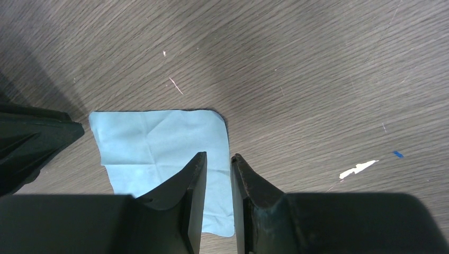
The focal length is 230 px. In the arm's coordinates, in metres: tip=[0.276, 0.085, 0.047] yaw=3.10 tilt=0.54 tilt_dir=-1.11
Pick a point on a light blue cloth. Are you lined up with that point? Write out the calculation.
Light blue cloth: pixel (153, 143)
Where the gripper would land: (230, 134)
Offset right in the picture ≈ -0.070 m
Offset up in the picture ≈ -0.016 m
Picture right, in the arm's axes = (cos(yaw), sin(yaw)) = (cos(3.10), sin(3.10)) = (-0.999, 0.042)
Picture up, in the arm's axes = (-sin(yaw), cos(yaw)) = (-0.042, -0.999)
Move = offset right × picture right + offset up × picture up = -0.070 × (-0.999, 0.042) + (-0.016) × (-0.042, -0.999) = (0.071, 0.013) m
New position = tip + move = (0.276, 0.085) + (0.071, 0.013) = (0.347, 0.098) m
Distance to move = √(0.071² + 0.013²) = 0.072 m
Lined up (within 0.02 m)? 0.072 ≥ 0.02, so no
